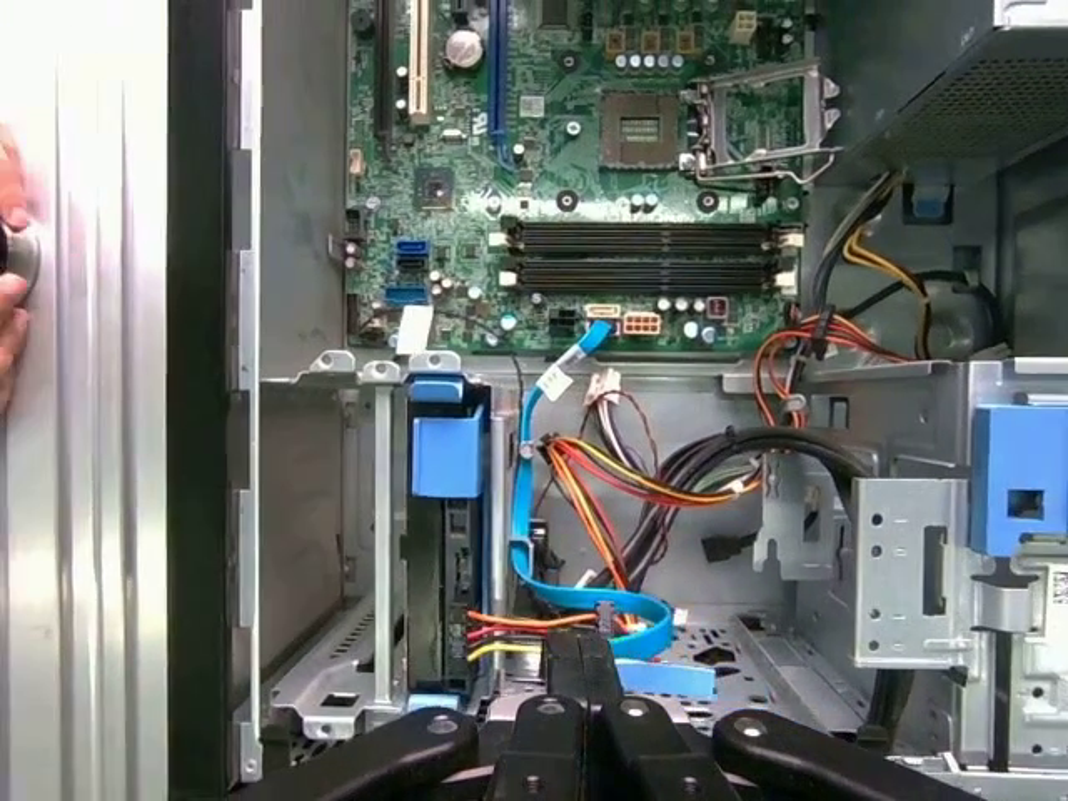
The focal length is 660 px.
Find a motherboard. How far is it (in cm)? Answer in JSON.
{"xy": [569, 162], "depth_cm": 35.4}
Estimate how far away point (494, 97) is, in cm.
34.6
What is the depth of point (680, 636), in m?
0.348
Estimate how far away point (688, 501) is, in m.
0.296
